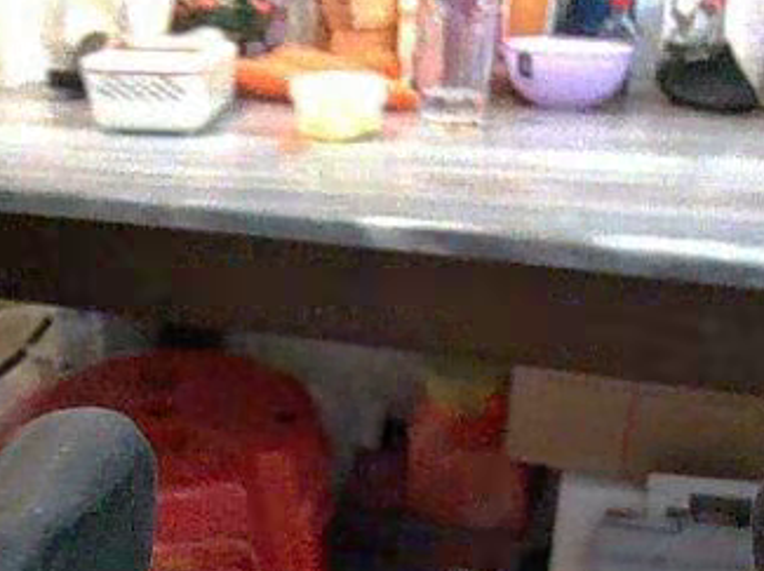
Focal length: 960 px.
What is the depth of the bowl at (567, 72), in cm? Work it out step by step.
Actual size ≈ 12.1 cm
Edge pixels: (508, 72), (628, 72)
Size in pixels = 628 − 508 = 120 px
Distance = focal length × actual size / size in pixels = 960 × 12.1 / 120 = 96.8 cm
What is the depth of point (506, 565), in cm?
121.6
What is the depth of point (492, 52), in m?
0.843
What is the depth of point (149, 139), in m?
0.785
